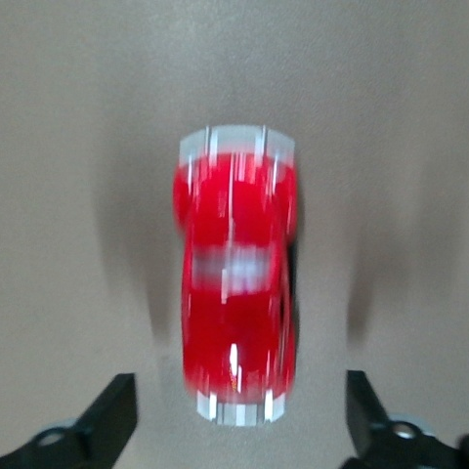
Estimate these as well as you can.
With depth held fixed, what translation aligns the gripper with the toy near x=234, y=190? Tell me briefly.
Roughly 0.00 m left and 0.08 m up.
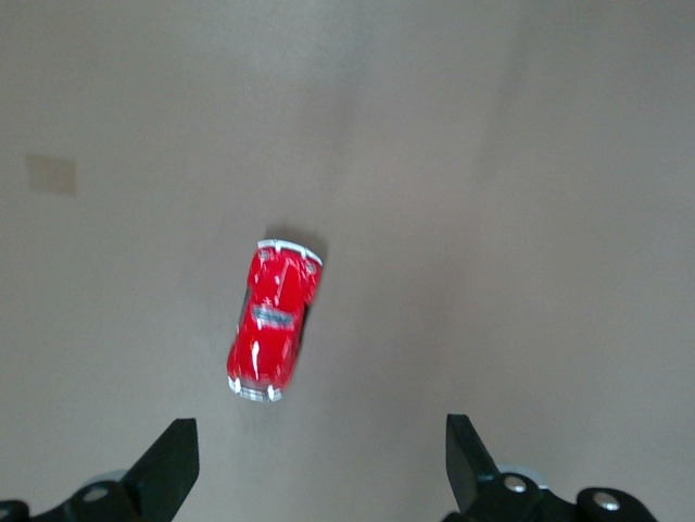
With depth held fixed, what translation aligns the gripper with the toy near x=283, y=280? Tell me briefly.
Roughly 0.03 m left and 0.04 m up.
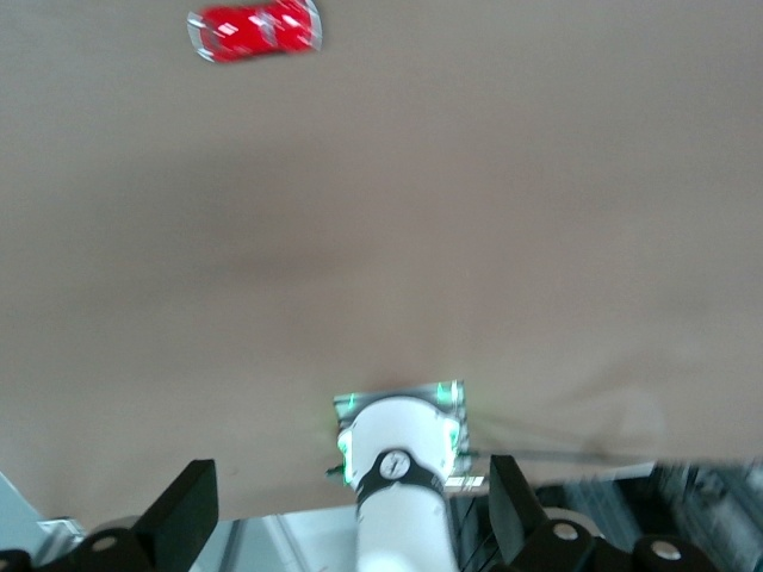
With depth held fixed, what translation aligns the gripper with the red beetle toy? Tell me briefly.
Roughly 0.14 m left and 0.28 m up.
